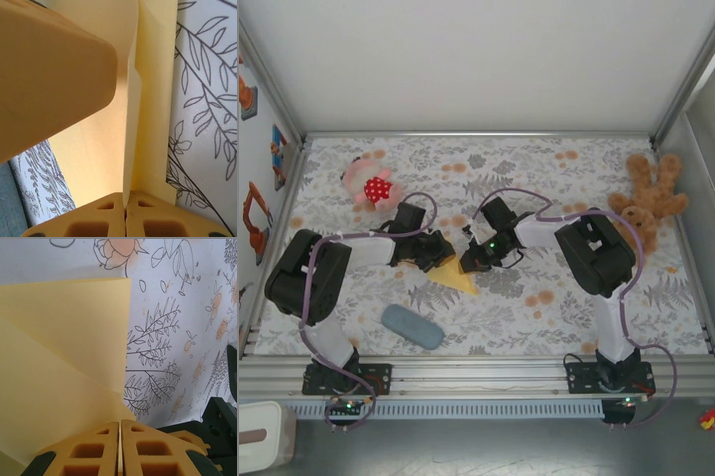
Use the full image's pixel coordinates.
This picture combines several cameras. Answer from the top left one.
Prompt: How far do I shift left or right to line up with the yellow paper sheet at (135, 112)? Use inches.
Response: Around 0.1 in to the right.

Prompt: If I'm looking through this camera, how far away is the yellow paper sheet at (135, 112)? Use inches.
Response: It's 3.1 in away.

Prompt: In the image, to point at the yellow paper sheet at (135, 112), up or down for the end effector?
Response: Up, in its own frame.

